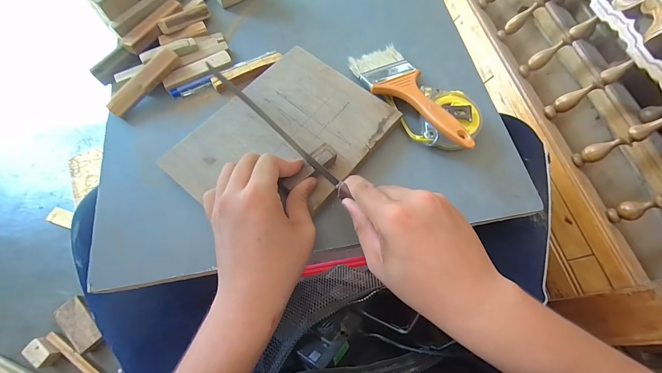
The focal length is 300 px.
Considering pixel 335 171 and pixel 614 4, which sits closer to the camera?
pixel 335 171

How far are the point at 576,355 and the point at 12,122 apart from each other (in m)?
1.61

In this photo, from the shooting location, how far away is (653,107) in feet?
1.76

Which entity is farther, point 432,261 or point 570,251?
point 570,251

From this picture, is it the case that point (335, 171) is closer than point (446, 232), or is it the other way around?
point (446, 232)

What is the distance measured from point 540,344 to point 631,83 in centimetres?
64.5

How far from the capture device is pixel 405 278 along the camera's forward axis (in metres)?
0.21

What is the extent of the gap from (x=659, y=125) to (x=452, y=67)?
0.36 metres

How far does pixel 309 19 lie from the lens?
41.5 cm

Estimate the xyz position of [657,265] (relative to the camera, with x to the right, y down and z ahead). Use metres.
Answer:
(0.610, 0.148, 0.558)

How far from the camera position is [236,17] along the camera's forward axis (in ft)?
1.36

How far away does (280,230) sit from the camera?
0.23 m

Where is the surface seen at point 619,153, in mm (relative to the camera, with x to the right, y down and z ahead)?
(571, -64, 590)

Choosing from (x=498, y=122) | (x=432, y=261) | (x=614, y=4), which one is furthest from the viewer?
(x=614, y=4)

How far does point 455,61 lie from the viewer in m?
0.39

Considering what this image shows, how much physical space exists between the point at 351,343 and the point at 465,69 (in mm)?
363

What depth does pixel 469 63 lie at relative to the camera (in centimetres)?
39.6

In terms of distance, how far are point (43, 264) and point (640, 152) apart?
1.43 m

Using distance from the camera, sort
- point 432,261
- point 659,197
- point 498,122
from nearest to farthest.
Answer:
point 432,261 < point 498,122 < point 659,197

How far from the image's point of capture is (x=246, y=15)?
41.8 cm

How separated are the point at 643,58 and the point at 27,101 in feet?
6.00

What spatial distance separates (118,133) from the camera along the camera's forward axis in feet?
1.12

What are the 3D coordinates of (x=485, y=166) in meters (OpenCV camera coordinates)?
(0.170, -0.022, 0.329)
